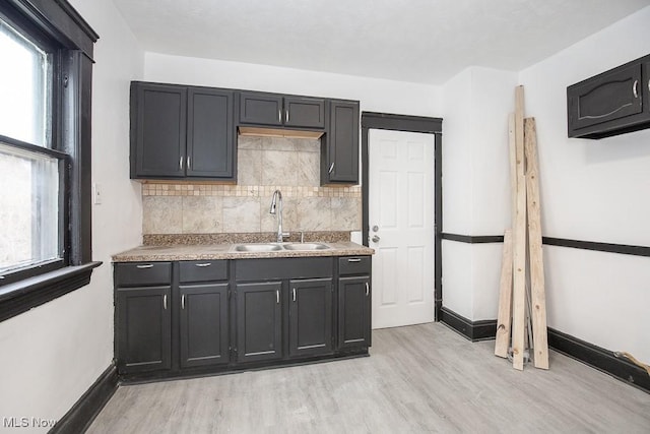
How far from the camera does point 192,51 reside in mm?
2740

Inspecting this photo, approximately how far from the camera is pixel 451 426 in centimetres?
176

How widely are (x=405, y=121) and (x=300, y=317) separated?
232 cm

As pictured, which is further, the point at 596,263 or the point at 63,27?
the point at 596,263

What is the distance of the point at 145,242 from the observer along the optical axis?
2723mm

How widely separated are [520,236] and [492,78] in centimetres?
159

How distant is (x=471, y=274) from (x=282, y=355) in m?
1.96

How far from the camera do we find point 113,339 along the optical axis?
84.0 inches

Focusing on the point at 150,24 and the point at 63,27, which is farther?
the point at 150,24

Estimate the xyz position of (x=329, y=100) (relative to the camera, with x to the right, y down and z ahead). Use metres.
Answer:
(0.04, -1.06, 2.77)

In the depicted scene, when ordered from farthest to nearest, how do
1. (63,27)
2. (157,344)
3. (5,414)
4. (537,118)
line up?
(537,118) → (157,344) → (63,27) → (5,414)

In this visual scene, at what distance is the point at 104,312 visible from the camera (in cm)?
201

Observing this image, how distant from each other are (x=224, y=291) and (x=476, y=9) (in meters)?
2.72

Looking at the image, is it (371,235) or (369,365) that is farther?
(371,235)

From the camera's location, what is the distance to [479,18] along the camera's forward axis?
2240 mm

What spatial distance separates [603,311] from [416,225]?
1.68m

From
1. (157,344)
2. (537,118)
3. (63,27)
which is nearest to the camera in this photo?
(63,27)

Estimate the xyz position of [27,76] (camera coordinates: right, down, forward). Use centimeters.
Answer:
(-143, -68, 147)

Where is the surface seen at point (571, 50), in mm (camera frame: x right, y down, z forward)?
(2101, -1421, 2604)

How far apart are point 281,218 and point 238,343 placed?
1.18 meters

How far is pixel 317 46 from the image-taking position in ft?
8.66

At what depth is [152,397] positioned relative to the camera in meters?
2.02

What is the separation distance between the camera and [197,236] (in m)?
2.83
